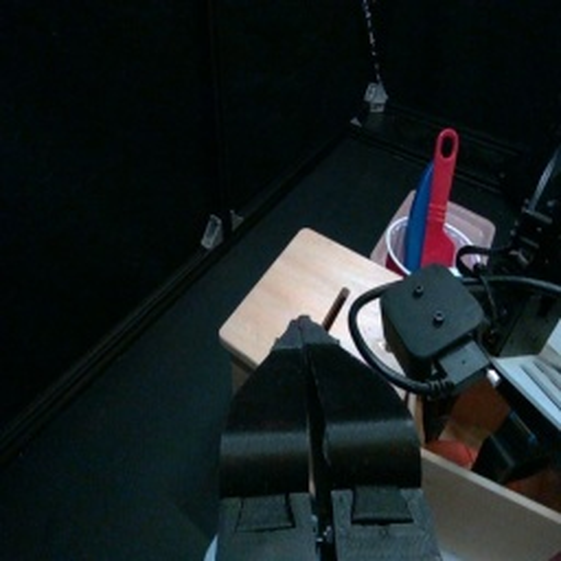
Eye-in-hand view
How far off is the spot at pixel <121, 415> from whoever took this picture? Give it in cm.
36.5cm.

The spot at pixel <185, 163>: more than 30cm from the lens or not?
Yep.

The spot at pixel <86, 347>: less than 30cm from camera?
Nope.

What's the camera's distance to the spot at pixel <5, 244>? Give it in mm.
297mm.

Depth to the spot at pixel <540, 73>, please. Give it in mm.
703mm.

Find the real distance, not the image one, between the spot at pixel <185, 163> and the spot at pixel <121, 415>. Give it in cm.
23.9cm.

